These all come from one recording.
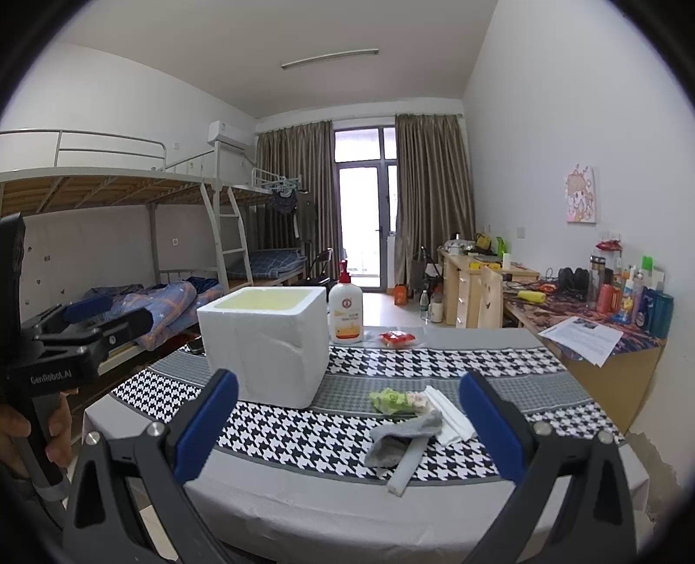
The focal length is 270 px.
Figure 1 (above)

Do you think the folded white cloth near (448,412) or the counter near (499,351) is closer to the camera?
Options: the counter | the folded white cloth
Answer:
the folded white cloth
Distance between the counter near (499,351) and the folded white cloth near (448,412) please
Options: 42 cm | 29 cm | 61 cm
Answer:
29 cm
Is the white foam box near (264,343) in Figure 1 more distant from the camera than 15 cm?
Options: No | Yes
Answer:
Yes
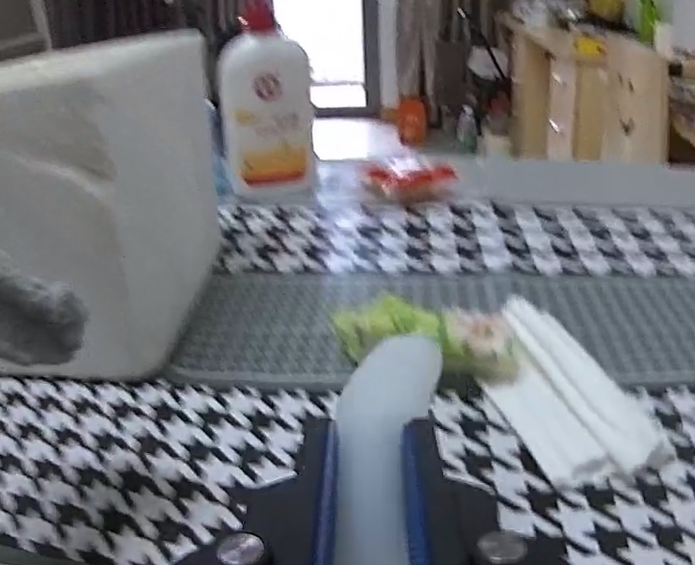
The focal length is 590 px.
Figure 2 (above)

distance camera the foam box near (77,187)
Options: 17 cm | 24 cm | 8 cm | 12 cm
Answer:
24 cm
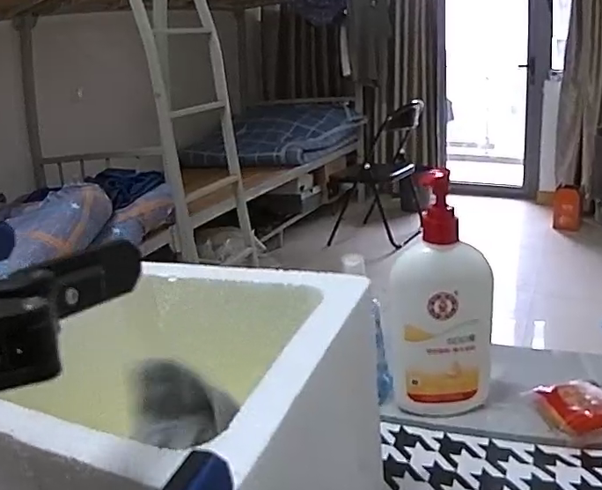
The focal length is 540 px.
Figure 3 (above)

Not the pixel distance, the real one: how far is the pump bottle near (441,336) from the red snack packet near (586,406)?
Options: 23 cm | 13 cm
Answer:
13 cm
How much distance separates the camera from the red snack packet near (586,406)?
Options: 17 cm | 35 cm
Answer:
35 cm
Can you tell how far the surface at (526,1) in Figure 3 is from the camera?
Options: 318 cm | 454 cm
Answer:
318 cm
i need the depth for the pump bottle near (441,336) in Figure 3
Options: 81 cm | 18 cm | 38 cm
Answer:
38 cm
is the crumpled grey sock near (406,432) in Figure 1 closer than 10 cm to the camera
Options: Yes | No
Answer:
No
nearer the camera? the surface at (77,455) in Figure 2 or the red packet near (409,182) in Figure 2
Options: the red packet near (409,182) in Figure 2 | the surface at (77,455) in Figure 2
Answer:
the surface at (77,455) in Figure 2
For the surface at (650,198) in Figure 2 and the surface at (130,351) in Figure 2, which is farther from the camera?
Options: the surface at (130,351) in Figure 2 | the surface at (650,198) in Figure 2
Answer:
the surface at (650,198) in Figure 2
